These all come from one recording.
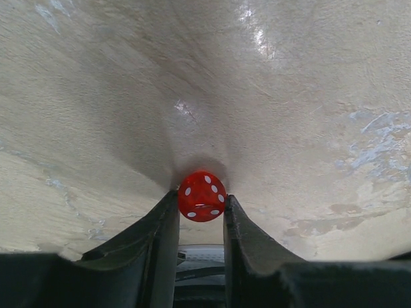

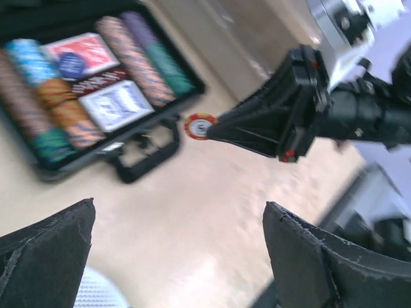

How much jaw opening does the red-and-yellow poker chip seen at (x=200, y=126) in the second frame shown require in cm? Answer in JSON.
{"estimate_cm": 2.7}
